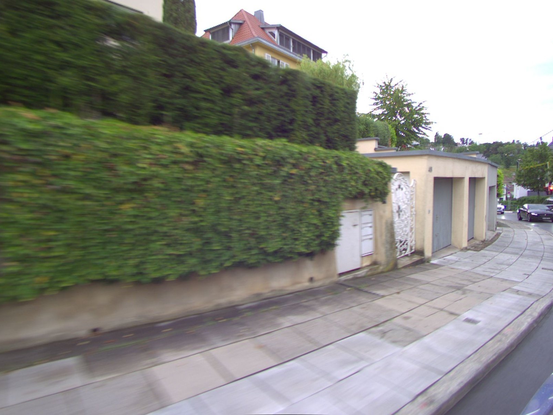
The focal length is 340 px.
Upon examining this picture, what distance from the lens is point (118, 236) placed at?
3.37 m

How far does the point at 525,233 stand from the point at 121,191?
57.5 ft

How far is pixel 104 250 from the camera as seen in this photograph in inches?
128

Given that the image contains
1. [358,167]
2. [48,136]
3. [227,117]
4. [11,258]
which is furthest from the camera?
[358,167]

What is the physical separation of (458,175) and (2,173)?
10.6m

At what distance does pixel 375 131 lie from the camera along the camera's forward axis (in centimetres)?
1808

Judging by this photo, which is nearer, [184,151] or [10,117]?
[10,117]

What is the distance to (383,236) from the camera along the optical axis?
21.8ft

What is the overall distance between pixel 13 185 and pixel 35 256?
1.91 feet

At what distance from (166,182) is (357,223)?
370 centimetres

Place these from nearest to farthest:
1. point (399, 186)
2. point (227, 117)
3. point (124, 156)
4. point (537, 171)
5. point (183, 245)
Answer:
point (124, 156) → point (183, 245) → point (227, 117) → point (399, 186) → point (537, 171)

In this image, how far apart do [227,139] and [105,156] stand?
134cm

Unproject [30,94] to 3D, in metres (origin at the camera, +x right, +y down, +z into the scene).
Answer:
(-2.49, -1.11, 3.56)

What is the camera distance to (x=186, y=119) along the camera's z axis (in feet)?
14.9

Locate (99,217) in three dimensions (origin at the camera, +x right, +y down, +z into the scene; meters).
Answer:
(-1.65, 0.09, 3.28)

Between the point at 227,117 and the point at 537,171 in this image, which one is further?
the point at 537,171

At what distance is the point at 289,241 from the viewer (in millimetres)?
4620

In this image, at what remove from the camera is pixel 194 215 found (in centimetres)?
386

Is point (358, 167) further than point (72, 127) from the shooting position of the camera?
Yes

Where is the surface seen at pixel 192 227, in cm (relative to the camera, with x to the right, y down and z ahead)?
(-93, 21, 385)

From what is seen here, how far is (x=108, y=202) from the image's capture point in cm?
330

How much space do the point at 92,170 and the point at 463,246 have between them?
10.2 m

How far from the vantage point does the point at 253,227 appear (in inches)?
168
